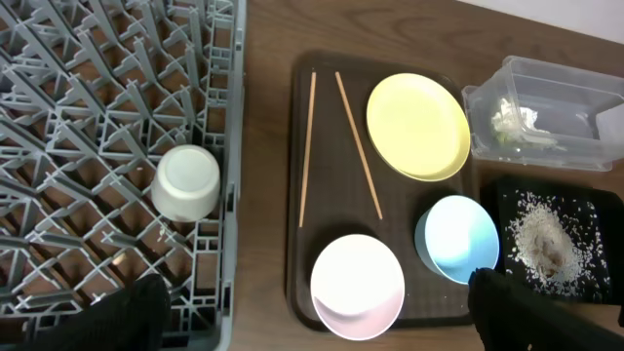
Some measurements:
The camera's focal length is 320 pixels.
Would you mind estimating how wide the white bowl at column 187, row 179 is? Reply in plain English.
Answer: Measured across, the white bowl at column 187, row 179 comes to 6.4 cm.
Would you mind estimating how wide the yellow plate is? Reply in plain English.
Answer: Measured across, the yellow plate comes to 18.7 cm.
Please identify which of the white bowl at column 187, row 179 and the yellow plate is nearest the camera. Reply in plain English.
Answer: For the white bowl at column 187, row 179 versus the yellow plate, closer to the camera is the white bowl.
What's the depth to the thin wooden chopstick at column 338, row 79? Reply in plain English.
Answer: The thin wooden chopstick at column 338, row 79 appears at a camera distance of 50.3 cm.
